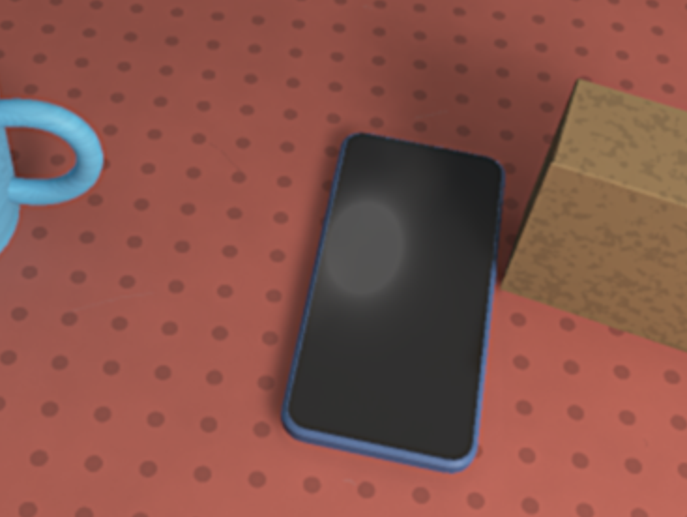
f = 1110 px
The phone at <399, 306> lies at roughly 42cm from the camera.
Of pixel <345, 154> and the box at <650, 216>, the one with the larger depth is pixel <345, 154>.
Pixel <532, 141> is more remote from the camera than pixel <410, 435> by 10cm.
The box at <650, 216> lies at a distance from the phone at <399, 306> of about 10cm.
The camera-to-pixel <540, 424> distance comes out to 41cm.
